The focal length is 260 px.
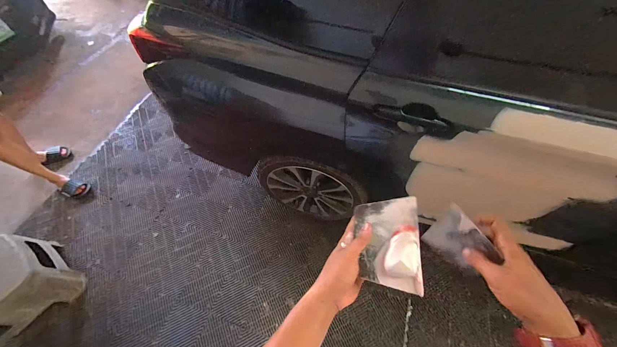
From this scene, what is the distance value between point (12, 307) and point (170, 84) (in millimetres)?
1274

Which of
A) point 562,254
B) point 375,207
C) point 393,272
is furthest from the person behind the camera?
point 562,254

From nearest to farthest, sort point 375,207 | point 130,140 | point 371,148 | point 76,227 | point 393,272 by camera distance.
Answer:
point 393,272 < point 375,207 < point 371,148 < point 76,227 < point 130,140

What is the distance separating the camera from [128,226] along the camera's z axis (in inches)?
65.21

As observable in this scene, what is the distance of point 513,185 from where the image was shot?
105.5 cm

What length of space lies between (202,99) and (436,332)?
1712 millimetres

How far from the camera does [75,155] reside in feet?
6.658

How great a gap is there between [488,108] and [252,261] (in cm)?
138.0

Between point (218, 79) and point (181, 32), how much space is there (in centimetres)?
23.6

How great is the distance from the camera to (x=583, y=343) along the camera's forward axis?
30.3 centimetres

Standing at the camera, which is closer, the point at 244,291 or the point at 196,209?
the point at 244,291

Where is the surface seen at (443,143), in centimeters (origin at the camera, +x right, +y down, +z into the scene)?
(46.0, -10.1, 88.7)

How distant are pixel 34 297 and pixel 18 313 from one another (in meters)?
0.076

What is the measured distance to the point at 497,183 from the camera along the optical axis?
1.075m

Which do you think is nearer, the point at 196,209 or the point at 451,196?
the point at 451,196

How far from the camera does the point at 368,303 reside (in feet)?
4.600

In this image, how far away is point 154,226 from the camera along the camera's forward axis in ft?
5.484

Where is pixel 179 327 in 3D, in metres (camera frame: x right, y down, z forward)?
(-0.673, 0.803, 1.357)

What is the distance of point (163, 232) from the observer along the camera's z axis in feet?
5.423

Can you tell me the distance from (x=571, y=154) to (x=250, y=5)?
1427 millimetres

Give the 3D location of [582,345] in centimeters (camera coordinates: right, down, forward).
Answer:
(31.9, 20.0, 30.3)

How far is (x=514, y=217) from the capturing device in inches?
44.68

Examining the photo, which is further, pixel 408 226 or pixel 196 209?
pixel 196 209
